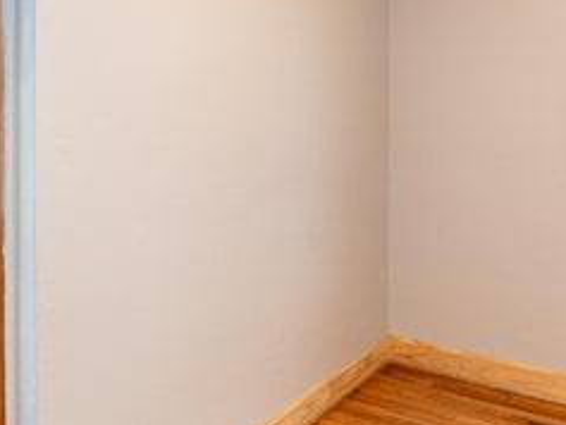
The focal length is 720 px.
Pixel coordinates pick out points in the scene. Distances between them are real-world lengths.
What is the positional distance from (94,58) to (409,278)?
2267 mm

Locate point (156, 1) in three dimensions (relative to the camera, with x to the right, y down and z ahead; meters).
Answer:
(-0.40, -0.67, 2.17)

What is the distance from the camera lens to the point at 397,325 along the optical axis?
3.85 metres

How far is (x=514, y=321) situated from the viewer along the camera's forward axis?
3528mm

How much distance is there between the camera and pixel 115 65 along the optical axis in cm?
207

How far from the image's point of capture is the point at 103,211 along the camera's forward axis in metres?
2.11

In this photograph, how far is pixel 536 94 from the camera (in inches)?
130

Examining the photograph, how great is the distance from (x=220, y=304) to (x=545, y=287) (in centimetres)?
163

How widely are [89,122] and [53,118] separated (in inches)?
5.1

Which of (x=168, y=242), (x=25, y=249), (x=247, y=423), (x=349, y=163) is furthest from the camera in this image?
(x=349, y=163)

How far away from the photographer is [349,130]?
11.0 ft

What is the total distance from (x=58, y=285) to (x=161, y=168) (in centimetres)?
50

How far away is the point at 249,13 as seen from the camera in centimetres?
261

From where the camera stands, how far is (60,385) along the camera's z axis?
2050mm

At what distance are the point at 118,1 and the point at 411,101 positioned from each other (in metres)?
1.95

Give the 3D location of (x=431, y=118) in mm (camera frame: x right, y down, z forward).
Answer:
(735, -483, 3580)

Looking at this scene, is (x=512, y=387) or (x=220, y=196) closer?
(x=220, y=196)

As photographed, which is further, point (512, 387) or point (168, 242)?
point (512, 387)

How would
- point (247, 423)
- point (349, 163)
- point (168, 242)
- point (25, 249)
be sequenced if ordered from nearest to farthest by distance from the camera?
point (25, 249)
point (168, 242)
point (247, 423)
point (349, 163)

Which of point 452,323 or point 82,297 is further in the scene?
point 452,323

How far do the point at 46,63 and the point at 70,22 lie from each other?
0.14 m

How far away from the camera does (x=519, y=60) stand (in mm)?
3307

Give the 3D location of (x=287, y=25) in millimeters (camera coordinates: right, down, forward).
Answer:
(17, -764, 2833)
